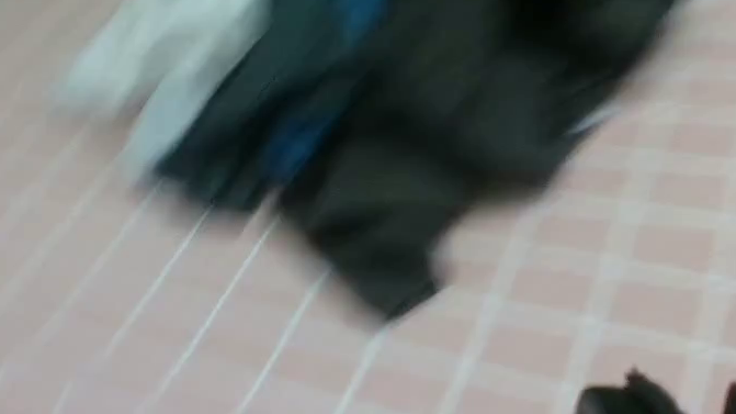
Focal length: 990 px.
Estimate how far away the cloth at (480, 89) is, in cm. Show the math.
Real size ≈ 12.9 cm
Edge pixels: (384, 16), (567, 155)
Size in pixels = √((567 − 384)² + (155 − 16)²) = 230 px
Distance = focal length × real size ÷ size in pixels = 990 × 12.9 ÷ 230 = 55.5 cm
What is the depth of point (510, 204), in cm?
52.6
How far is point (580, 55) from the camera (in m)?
0.562
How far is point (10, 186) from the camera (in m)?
0.658
